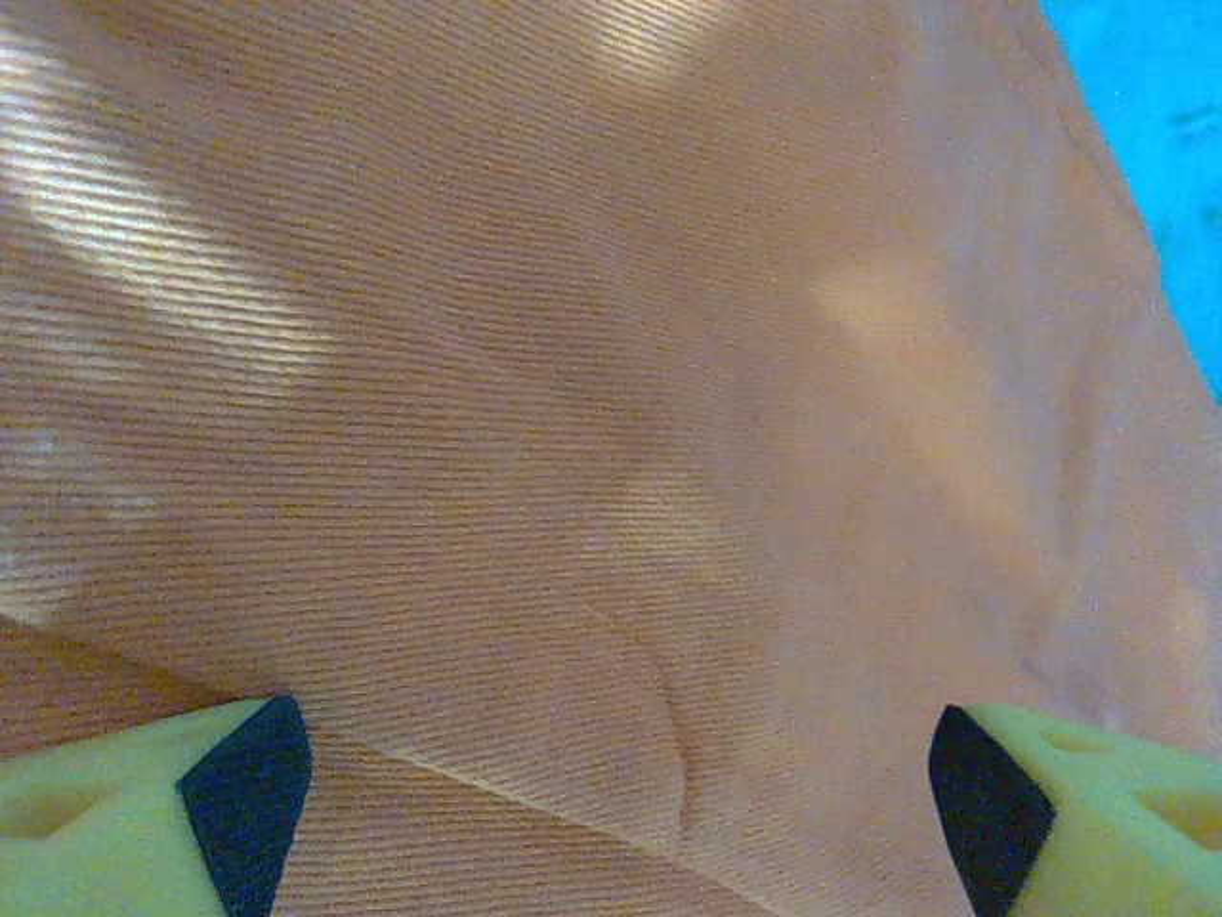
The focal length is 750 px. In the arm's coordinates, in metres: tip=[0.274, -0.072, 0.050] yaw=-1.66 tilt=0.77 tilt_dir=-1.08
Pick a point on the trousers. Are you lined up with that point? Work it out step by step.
Trousers: at (573, 421)
Going straight down, the gripper lands at: (482, 618)
Gap right in the image ≈ 0.017 m
Gap up in the image ≈ 0.032 m
Image right, in the arm's axes = (cos(yaw), sin(yaw)) = (cos(-1.66), sin(-1.66)) = (-0.089, -0.996)
Image up, in the arm's axes = (-sin(yaw), cos(yaw)) = (0.996, -0.089)
Move = gap right × image right + gap up × image up = 0.017 × (-0.089, -0.996) + 0.032 × (0.996, -0.089) = (0.030, -0.020) m
Target = tip + move = (0.274, -0.072) + (0.030, -0.020) = (0.304, -0.092) m
Distance to move = √(0.030² + (-0.020)²) = 0.036 m
Lined up (within 0.02 m)? 0.036 ≥ 0.02, so no
